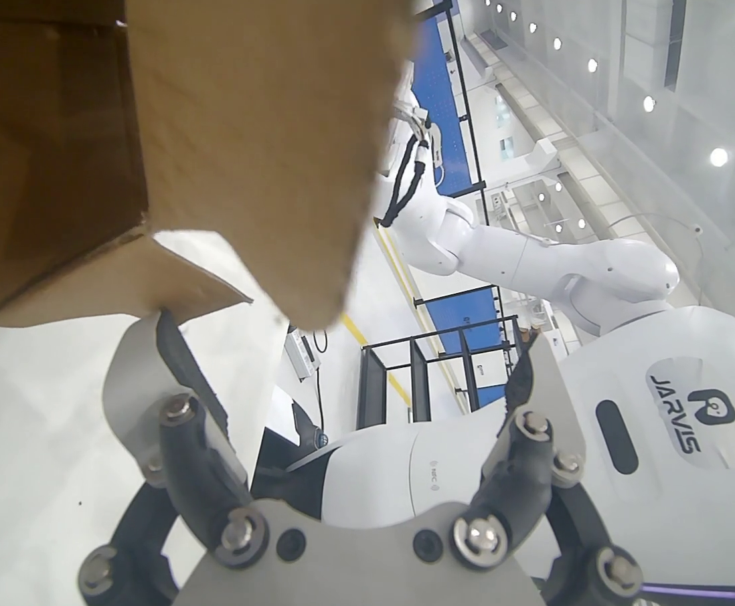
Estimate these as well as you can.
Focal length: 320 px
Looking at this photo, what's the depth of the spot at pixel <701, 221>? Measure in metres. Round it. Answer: 3.3 meters.
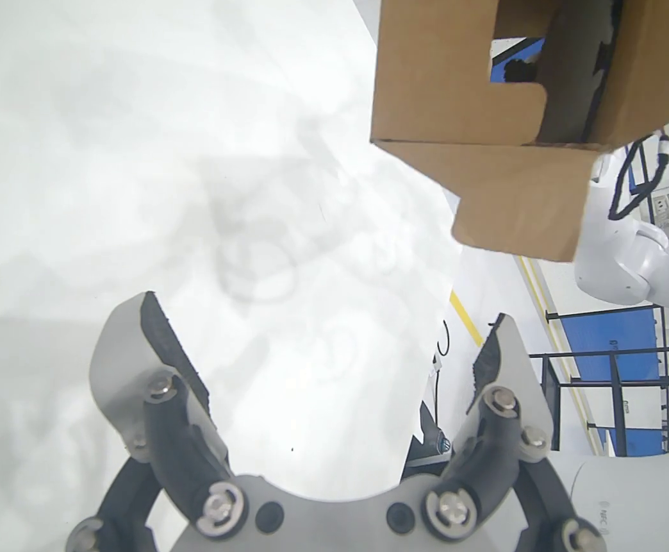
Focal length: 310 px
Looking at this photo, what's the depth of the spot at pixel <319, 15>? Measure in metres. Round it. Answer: 0.4 meters.
